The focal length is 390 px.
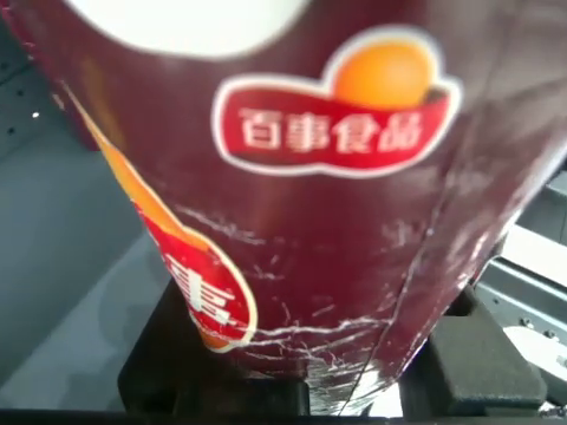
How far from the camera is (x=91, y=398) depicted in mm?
232

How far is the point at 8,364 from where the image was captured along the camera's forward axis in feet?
0.789

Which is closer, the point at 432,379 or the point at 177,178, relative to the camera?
the point at 177,178

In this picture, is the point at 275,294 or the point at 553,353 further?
the point at 553,353

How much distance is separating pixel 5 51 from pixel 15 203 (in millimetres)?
121

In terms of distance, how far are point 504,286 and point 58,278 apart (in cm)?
43.0

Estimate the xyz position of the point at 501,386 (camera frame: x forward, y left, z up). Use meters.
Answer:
(0.065, -0.037, -0.029)

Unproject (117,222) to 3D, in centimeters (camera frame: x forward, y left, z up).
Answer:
(30.6, 13.2, -0.8)

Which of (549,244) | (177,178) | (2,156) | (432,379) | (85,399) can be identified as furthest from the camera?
(549,244)

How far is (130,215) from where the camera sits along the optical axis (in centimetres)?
31.1

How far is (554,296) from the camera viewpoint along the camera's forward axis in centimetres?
40.5

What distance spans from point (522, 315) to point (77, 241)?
437 millimetres

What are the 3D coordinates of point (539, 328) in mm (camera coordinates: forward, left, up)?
(402, -266, -121)

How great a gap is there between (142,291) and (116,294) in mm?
18

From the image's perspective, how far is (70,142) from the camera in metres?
0.353

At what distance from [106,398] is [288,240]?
0.246m

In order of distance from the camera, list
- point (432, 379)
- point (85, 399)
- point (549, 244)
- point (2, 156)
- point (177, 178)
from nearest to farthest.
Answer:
point (177, 178) < point (432, 379) < point (85, 399) < point (2, 156) < point (549, 244)

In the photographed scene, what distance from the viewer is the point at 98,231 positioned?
0.983 ft

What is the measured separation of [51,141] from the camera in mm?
352

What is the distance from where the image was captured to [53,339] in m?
0.251

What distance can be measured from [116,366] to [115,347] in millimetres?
12

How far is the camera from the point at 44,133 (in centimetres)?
35.5

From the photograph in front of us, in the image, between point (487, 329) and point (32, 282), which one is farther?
point (32, 282)
